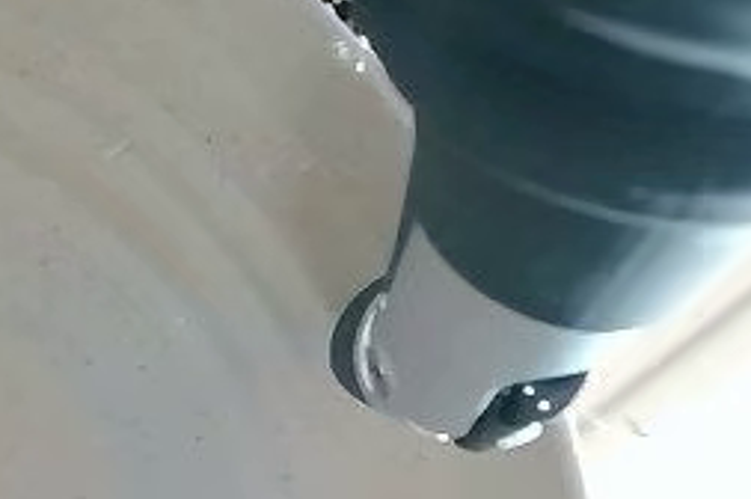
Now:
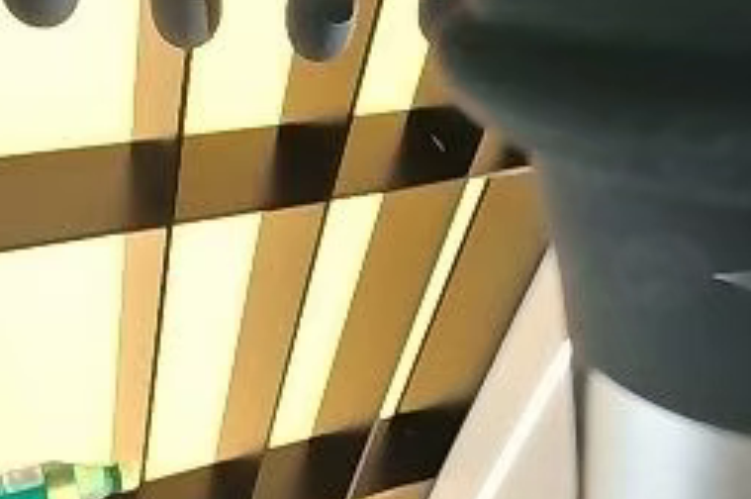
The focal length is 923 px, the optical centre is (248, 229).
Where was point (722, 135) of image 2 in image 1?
on the gripper
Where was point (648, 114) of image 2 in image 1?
on the gripper
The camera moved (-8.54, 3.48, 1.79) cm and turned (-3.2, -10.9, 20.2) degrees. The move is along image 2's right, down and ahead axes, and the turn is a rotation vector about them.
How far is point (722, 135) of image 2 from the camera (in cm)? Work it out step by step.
Same point in image 1: it moves with the camera, so can't triangulate
Depth ≈ 6.2 cm
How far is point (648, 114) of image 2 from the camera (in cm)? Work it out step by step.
Same point in image 1: it moves with the camera, so can't triangulate
Depth ≈ 6.3 cm
